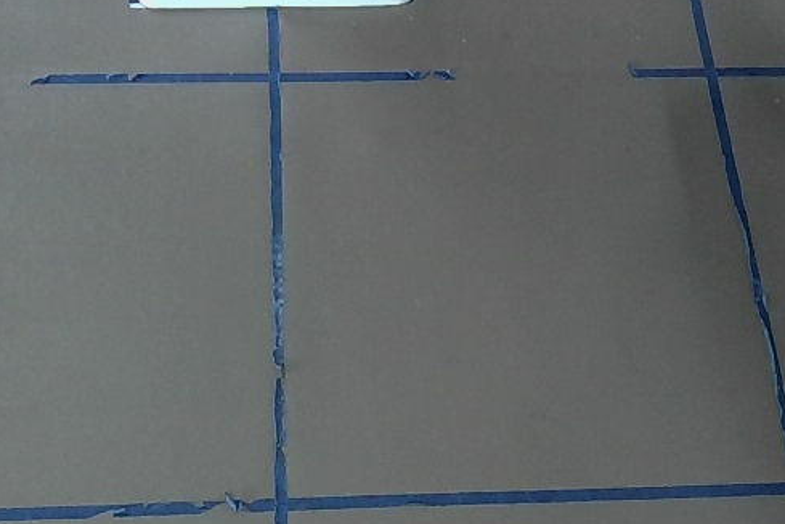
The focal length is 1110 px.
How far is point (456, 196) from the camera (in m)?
0.96
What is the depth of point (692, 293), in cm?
92.4
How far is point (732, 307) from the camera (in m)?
0.92
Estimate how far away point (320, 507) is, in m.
0.84
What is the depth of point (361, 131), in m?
0.97
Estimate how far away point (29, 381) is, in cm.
87.4
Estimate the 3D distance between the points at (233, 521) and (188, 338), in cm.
15.5
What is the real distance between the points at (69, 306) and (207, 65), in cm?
26.9
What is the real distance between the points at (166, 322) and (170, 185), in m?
0.13
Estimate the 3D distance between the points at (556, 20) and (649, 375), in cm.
36.7
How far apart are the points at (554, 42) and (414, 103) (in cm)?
14.9
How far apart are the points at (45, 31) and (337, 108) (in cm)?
27.9
